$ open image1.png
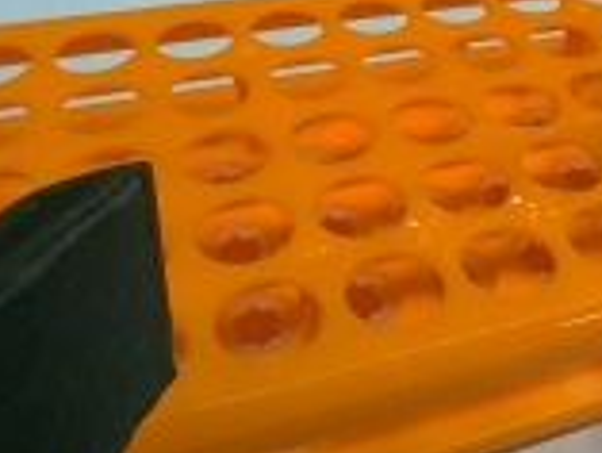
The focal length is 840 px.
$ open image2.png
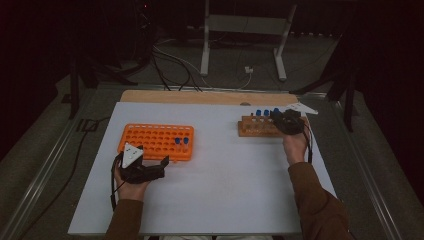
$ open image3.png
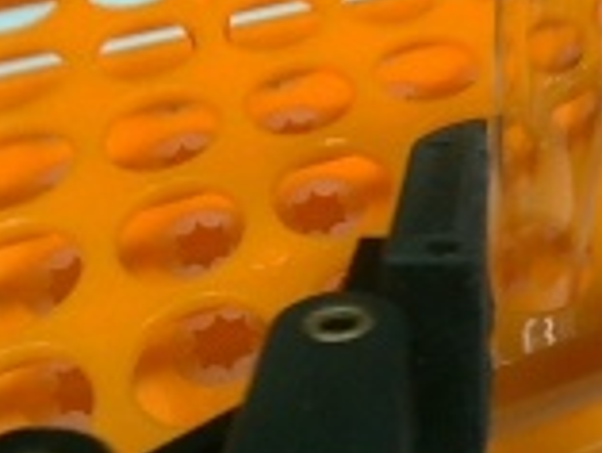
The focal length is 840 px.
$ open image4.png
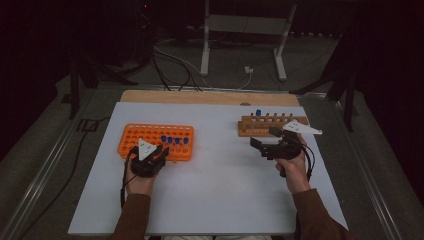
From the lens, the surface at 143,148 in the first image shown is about 0.183 meters away.
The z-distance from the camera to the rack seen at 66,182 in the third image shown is 0.137 meters.
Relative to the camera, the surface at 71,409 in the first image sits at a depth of 0.077 meters.
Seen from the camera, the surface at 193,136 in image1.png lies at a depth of 0.185 meters.
